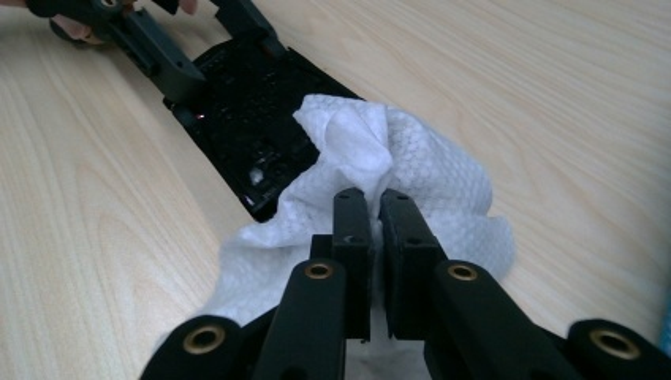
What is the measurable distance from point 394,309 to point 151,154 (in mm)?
165

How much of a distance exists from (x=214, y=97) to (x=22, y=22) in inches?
8.30

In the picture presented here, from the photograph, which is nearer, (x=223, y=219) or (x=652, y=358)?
(x=652, y=358)

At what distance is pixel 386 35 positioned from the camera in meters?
0.243

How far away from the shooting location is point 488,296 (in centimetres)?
5.9

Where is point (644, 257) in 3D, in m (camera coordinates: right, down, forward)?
(0.133, 0.029, 0.147)

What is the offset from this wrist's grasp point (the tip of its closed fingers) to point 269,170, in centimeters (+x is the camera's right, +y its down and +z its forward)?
(-3.9, -1.6, 4.7)

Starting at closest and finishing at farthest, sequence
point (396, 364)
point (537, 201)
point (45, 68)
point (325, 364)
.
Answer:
point (325, 364) → point (396, 364) → point (537, 201) → point (45, 68)

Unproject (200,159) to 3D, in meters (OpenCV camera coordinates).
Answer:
(-0.072, -0.016, 0.183)

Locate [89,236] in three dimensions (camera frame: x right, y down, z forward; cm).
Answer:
(-11.4, 2.2, 15.8)

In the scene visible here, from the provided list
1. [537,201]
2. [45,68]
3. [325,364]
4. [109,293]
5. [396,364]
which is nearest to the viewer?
[325,364]

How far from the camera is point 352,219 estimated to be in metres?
0.081

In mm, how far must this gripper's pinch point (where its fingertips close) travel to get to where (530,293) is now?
84

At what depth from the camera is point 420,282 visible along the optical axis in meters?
0.070

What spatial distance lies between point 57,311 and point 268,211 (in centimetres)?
9.4

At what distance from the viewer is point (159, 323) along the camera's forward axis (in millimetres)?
136

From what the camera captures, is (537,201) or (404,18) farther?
(404,18)

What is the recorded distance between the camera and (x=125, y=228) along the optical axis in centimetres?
16.0

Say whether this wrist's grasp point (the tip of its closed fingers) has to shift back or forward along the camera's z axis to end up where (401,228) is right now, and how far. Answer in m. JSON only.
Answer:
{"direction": "back", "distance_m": 0.037}

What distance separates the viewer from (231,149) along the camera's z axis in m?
0.166

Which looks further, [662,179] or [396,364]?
[662,179]

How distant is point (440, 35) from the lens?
9.51 inches

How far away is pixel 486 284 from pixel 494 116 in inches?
6.26

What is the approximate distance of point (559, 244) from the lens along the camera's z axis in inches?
5.95

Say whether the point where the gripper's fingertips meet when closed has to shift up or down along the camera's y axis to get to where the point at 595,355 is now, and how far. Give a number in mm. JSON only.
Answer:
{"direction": "down", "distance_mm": 17}

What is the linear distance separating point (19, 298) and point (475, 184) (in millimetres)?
185

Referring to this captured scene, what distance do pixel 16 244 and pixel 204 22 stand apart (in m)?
0.188
